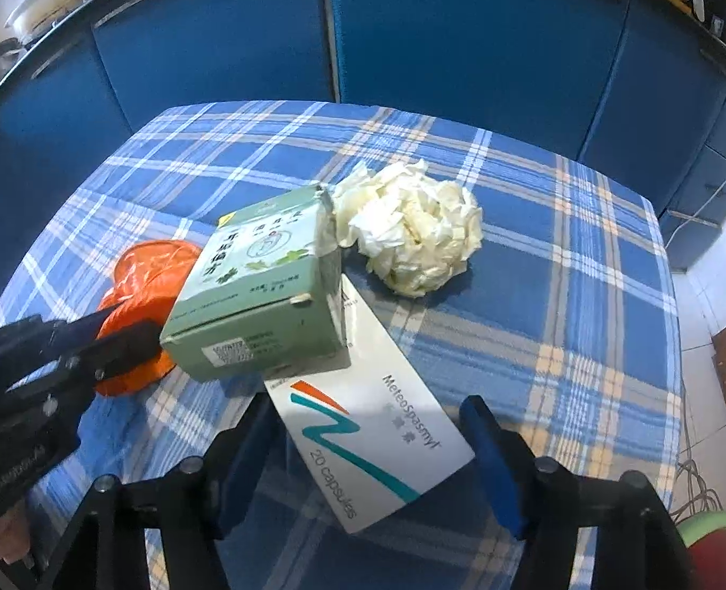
The camera is separated from the green carton at (262, 288) by 9.3 centimeters.
The camera depth at the flat white capsule box at (374, 443) is 9.6 centimeters.
From the viewpoint of this photo, pixel (129, 379) is 12.2 centimeters away.
